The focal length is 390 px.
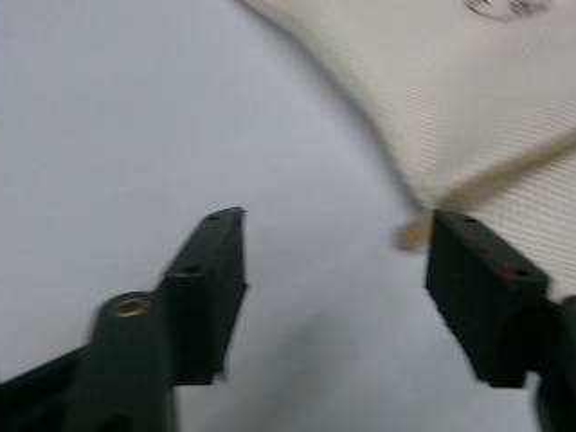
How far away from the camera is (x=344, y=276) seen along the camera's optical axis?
159mm

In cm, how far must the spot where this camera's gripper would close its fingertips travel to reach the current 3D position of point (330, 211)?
6.0

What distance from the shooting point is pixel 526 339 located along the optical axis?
71mm

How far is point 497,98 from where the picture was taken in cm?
19.6

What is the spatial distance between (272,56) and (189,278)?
17.0 centimetres

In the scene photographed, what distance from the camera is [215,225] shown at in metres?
0.09

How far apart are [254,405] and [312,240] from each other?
67mm

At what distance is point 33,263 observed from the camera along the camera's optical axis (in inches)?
5.86

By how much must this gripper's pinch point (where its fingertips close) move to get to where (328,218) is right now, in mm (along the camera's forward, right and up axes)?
(57, 5, 6)

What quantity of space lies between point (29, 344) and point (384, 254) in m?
0.14

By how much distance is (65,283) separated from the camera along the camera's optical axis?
14.7 cm

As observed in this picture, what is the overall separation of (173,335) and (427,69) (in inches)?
7.42

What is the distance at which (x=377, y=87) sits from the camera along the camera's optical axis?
7.65 inches

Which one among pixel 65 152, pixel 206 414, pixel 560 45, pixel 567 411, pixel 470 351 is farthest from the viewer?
pixel 560 45

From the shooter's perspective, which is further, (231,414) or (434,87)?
(434,87)

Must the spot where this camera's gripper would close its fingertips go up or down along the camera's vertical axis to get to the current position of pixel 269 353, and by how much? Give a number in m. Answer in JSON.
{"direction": "down", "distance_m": 0.043}

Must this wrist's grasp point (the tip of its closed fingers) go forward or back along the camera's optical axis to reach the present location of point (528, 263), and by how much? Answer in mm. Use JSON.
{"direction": "back", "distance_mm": 40}

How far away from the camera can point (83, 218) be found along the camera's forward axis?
6.26 inches

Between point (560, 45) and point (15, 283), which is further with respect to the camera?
point (560, 45)

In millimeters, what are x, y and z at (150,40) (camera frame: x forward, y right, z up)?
(206, -72, 92)

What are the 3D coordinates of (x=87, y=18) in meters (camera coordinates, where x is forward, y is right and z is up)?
(0.209, -0.106, 0.105)

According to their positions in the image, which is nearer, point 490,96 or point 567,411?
point 567,411

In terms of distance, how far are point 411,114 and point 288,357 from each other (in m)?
0.13

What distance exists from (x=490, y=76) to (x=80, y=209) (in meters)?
0.21

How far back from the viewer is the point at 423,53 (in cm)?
20.6

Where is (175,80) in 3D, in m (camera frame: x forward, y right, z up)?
(0.195, -0.056, 0.068)

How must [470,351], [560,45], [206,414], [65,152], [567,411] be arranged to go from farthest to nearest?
[560,45] → [65,152] → [206,414] → [470,351] → [567,411]
